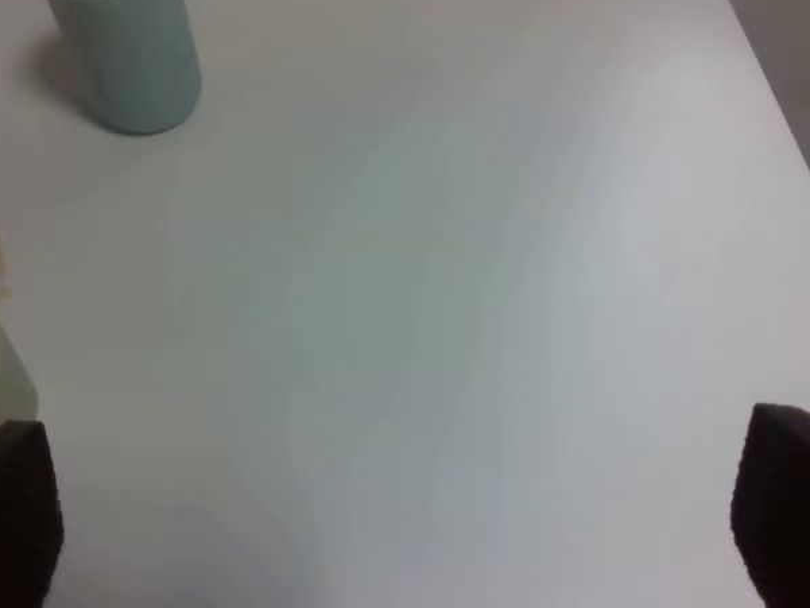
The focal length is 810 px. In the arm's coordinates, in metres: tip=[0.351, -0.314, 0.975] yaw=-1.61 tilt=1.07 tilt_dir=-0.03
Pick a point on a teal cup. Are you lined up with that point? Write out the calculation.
Teal cup: at (124, 42)
Where the gripper would land if lowered straight down: below the picture
Offset right in the picture ≈ -0.130 m
Offset up in the picture ≈ 0.299 m
Picture right, in the arm's axes = (cos(yaw), sin(yaw)) = (cos(-1.61), sin(-1.61)) = (-0.039, -0.999)
Picture up, in the arm's axes = (-sin(yaw), cos(yaw)) = (0.999, -0.039)
Move = offset right * picture right + offset up * picture up = -0.130 * (-0.039, -0.999) + 0.299 * (0.999, -0.039) = (0.304, 0.118) m
Target = tip + move = (0.351, -0.314) + (0.304, 0.118) = (0.655, -0.196) m
Length of the move = sqrt(0.304^2 + 0.118^2) = 0.326 m
Lined up (within 0.02 m)? 0.326 >= 0.02, so no
